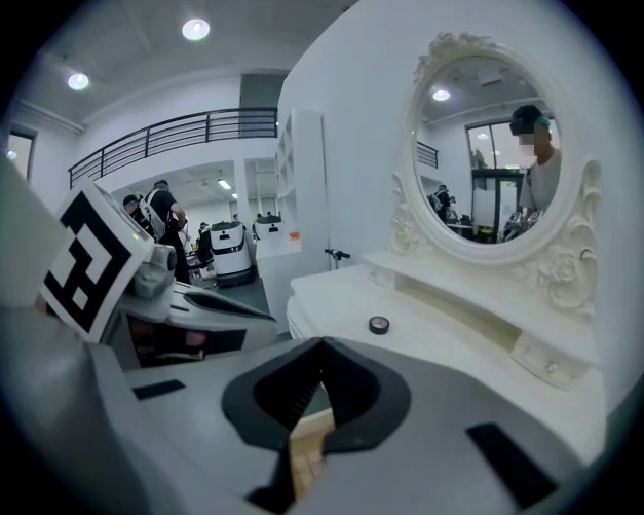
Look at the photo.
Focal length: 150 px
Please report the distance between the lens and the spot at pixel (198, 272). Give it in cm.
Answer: 294.3 cm
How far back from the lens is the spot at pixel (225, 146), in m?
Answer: 2.499 m
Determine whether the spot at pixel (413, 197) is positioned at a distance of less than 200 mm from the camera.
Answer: no
